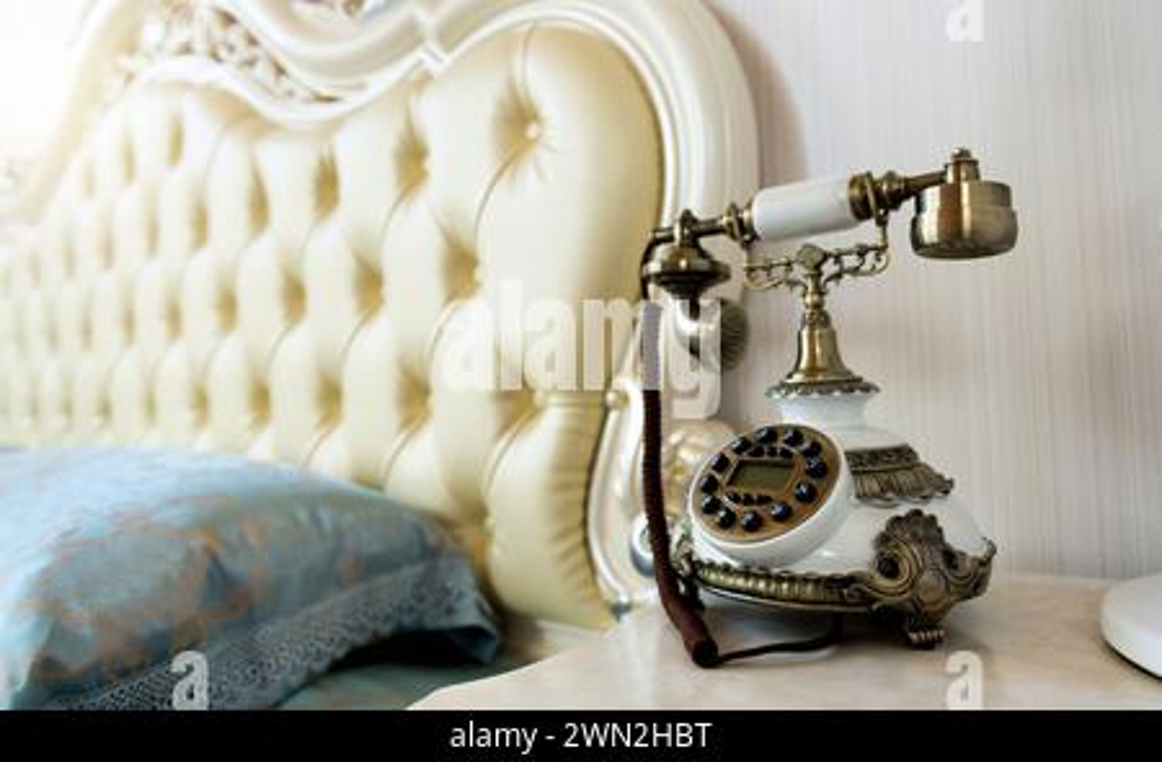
The distance between the lens and the vintage telephone located at column 822, row 445 is 66.2 centimeters.
The brass telephone base located at column 874, row 590 has a depth from the camera of 61.5 centimeters.
Measured from the camera, the telephone receiver earpiece located at column 964, row 215 is 64.3 centimeters away.
The estimated depth of point column 1026, row 19 from the camera is 85.9 centimeters.
The camera is separated from point column 972, row 419 by 88.9 centimeters.
The distance between the camera and point column 1119, row 182 comes out to 81.7 centimeters.
The photo places point column 55, row 641 at a depth of 83.0 centimeters.
